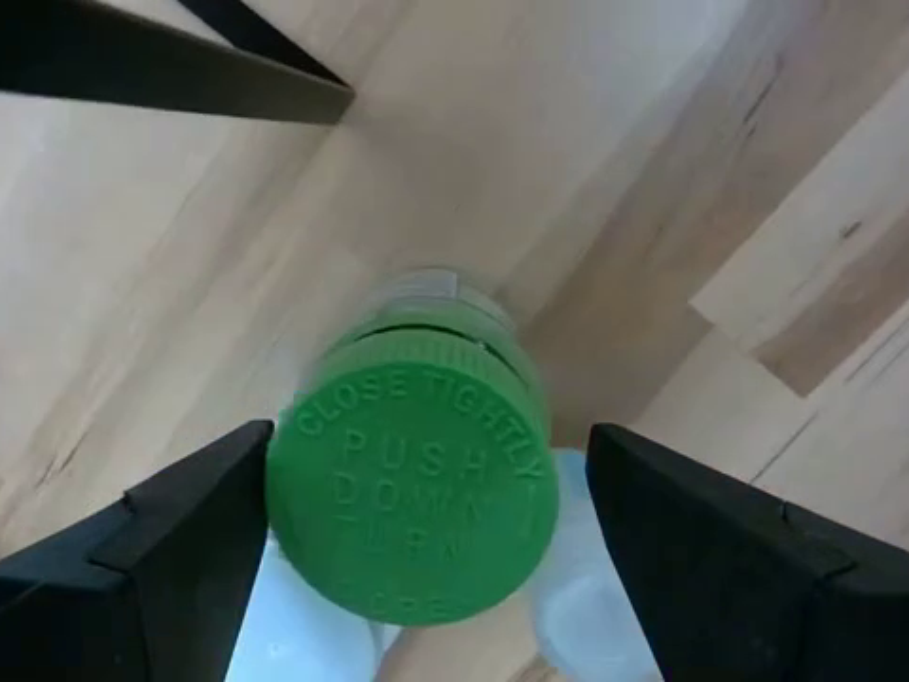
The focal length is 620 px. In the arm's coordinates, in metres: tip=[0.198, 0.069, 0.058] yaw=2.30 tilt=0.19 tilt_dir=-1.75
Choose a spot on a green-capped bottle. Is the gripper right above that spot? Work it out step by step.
Green-capped bottle: pixel (413, 497)
Going straight down, the gripper lands at: (445, 453)
Offset right in the image ≈ -0.004 m
Offset up in the image ≈ 0.001 m
Image right, in the arm's axes = (cos(yaw), sin(yaw)) = (cos(2.30), sin(2.30)) = (-0.666, 0.746)
Image up, in the arm's axes = (-sin(yaw), cos(yaw)) = (-0.746, -0.666)
Move = offset right · image right + offset up · image up = -0.004 · (-0.666, 0.746) + 0.001 · (-0.746, -0.666) = (0.002, -0.004) m
Goal = tip + move = (0.198, 0.069) + (0.002, -0.004) = (0.200, 0.065) m
Length of the move = √(0.002² + (-0.004)²) = 0.004 m
Lined up (within 0.02 m)? 0.004 < 0.02, so yes
